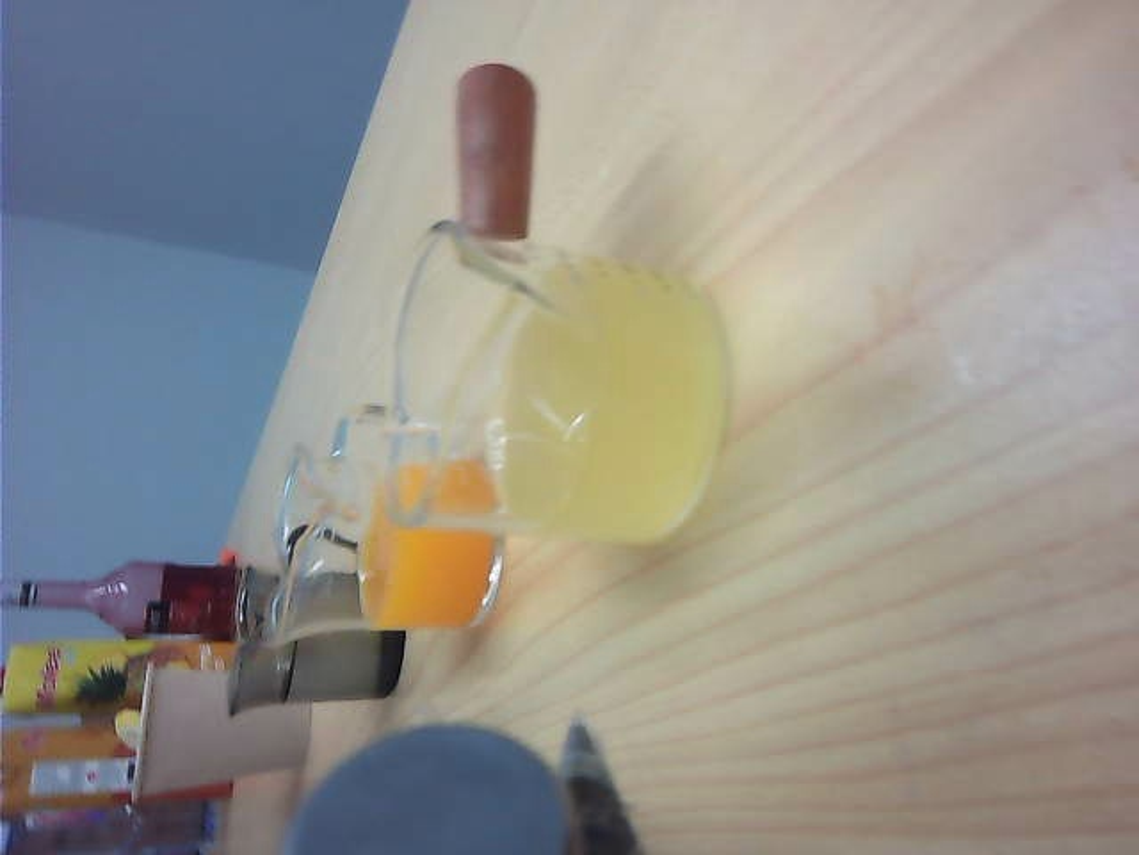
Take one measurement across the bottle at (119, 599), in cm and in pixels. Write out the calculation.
True span ≈ 7.7 cm
Edges: (119, 631), (121, 567)
Span in pixels = sqrt((121 - 119)^2 + (631 - 567)^2) = 64 px
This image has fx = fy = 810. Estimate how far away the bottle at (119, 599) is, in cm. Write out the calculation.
Depth = focal length * true span / span in pixels = 810 * 7.7 / 64 = 97.5 cm
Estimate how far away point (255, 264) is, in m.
2.253
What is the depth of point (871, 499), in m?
0.121
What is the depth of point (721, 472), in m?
0.155
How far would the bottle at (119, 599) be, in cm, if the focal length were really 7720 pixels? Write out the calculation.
Depth = focal length * true span / span in pixels = 7720 * 7.7 / 64 = 928.8 cm
